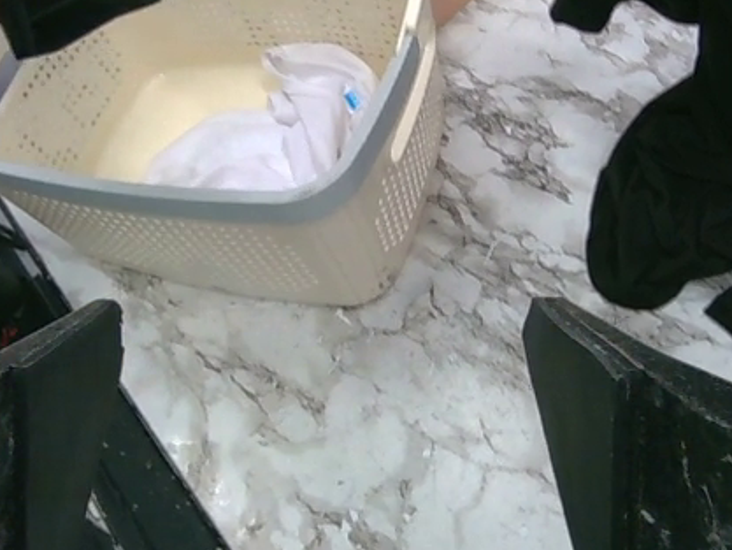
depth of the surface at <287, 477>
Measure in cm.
52.8 cm.
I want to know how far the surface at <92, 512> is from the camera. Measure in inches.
21.6 in.
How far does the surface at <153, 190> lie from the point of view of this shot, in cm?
41.8 cm.
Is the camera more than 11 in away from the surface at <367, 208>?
Yes.
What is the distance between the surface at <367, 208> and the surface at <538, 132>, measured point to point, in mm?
228 mm.
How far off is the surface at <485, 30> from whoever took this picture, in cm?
67.3 cm.
